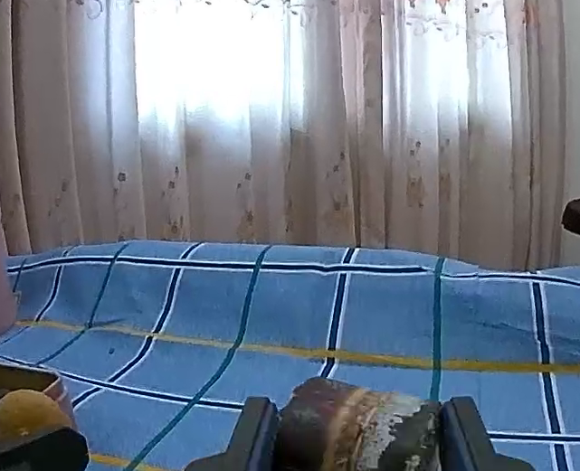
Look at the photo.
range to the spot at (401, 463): 0.10m.
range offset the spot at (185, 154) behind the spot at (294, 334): 0.90m.
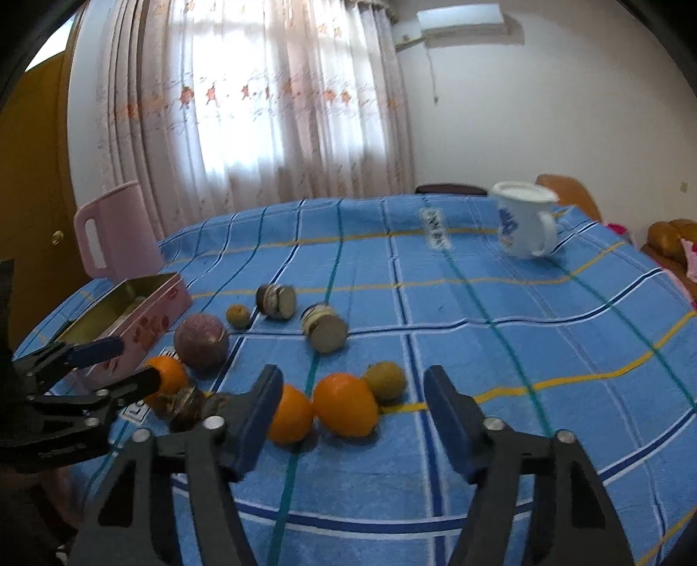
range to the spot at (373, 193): 2.03m.
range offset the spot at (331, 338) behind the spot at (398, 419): 0.06m.
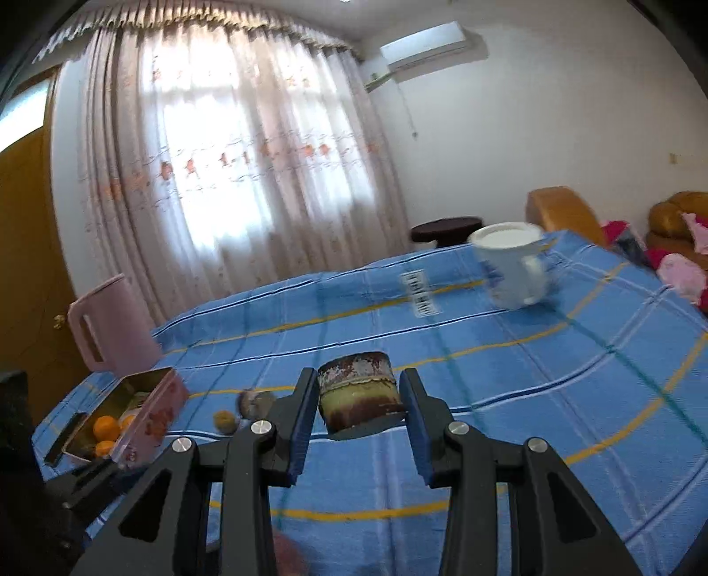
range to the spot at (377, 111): 2.14m.
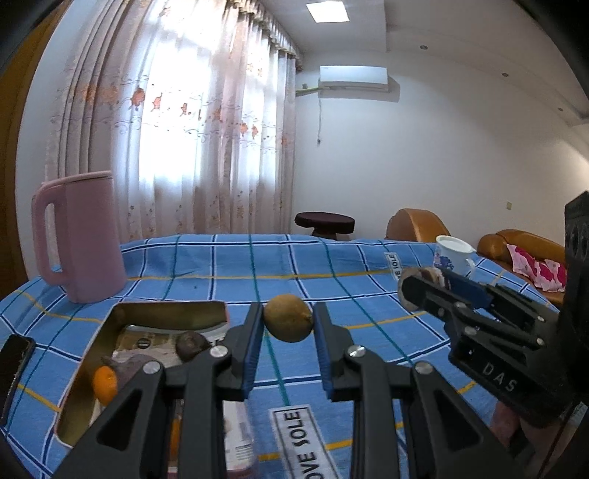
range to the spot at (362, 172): 2.33m.
